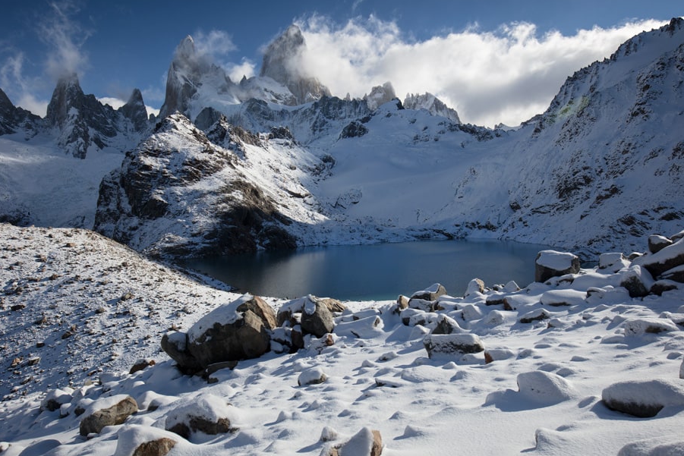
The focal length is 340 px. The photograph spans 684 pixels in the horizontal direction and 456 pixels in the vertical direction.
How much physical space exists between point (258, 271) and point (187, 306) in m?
34.2

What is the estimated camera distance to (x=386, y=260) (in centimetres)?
5983

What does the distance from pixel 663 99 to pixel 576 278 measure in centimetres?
8671

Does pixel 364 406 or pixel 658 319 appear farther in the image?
pixel 658 319

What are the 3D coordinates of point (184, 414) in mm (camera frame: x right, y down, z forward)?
(-2748, 3276, 5871)

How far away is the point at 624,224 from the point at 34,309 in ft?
252

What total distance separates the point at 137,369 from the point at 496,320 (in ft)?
40.5

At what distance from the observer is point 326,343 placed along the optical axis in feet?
37.5

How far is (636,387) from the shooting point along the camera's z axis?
374cm

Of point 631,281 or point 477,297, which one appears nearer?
point 631,281

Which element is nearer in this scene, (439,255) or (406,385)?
(406,385)

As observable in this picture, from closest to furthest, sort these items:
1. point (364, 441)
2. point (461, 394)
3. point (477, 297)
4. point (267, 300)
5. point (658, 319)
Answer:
point (364, 441)
point (461, 394)
point (658, 319)
point (477, 297)
point (267, 300)

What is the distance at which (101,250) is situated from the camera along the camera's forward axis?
906 inches

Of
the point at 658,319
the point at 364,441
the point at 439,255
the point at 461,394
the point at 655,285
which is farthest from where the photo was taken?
the point at 439,255

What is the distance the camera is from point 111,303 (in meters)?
17.0

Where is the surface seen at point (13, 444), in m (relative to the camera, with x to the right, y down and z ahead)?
(-7.05, 4.66, 7.18)

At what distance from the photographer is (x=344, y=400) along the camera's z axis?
6.67 metres

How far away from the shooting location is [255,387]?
862cm

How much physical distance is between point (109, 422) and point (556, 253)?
17.8 meters

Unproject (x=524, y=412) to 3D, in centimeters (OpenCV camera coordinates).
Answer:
(240, 244, 444)

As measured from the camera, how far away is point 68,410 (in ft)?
29.2

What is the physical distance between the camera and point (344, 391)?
7.22 metres

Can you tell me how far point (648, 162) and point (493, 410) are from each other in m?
84.6
